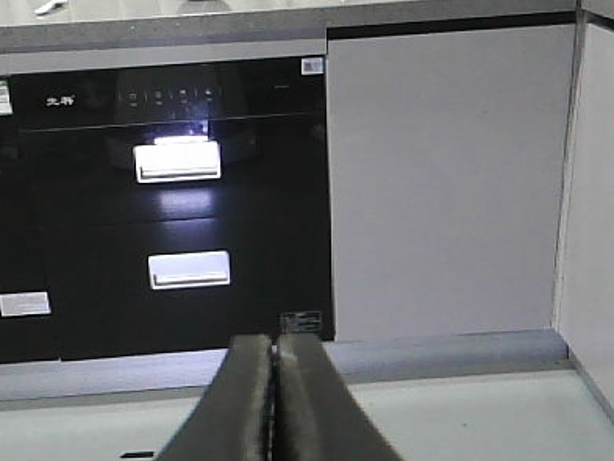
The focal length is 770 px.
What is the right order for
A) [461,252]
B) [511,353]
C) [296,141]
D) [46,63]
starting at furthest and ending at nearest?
[511,353] > [461,252] > [296,141] > [46,63]

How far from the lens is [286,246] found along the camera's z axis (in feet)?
5.241

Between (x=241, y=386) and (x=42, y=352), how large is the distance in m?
1.675

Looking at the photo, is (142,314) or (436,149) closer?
(436,149)

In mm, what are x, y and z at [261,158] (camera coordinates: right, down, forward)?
(-87, -138, 1515)

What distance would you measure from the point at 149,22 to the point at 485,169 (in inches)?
27.33

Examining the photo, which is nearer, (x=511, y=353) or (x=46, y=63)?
(x=46, y=63)

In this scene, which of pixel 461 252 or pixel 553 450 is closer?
pixel 553 450

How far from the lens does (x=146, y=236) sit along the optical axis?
156.6 centimetres

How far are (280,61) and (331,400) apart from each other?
4.524 feet

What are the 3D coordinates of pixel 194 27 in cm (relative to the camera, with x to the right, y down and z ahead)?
(-19.9, -36.1, 138.2)

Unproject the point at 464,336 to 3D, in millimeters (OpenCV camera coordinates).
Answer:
(337, 228, 1719)

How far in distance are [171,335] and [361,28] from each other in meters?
0.746

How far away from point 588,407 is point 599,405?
0.021 meters

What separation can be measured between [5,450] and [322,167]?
0.844 meters

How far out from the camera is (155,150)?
1.492 m

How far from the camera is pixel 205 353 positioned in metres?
1.696

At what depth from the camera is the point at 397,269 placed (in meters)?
1.634

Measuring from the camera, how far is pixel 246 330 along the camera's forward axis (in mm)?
1677

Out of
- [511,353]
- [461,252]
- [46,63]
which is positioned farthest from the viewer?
[511,353]

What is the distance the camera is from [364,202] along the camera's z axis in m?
1.564

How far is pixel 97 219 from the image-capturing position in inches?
60.77

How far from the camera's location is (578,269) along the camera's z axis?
1.549m
